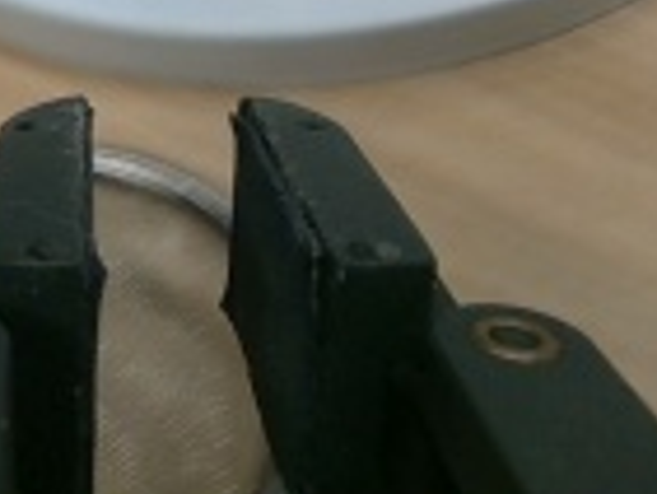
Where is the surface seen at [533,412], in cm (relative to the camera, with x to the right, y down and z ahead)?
(1.3, 1.0, 7.1)

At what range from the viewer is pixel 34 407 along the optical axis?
0.076 meters

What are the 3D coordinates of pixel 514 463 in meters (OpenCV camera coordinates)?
(0.011, 0.013, 0.065)

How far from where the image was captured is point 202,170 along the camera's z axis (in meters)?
0.149

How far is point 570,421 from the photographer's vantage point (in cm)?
7.0

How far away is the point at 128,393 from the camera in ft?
0.439

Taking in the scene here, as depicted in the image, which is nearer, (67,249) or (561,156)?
(67,249)

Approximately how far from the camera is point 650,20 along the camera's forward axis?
0.542 feet

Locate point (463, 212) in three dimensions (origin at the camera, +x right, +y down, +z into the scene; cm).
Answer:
(1.8, -0.5, 15.0)

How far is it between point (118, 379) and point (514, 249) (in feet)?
0.186

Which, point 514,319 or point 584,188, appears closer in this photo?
point 514,319

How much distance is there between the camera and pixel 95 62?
0.158 m

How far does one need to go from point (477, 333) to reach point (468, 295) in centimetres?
6.6

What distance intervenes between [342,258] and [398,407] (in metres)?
0.013

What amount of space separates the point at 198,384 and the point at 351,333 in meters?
0.060

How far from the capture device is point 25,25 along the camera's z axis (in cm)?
15.6

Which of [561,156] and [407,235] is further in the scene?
[561,156]

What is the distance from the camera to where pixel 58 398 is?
0.251 feet

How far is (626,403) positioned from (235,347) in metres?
0.072

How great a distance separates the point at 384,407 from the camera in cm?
8.2
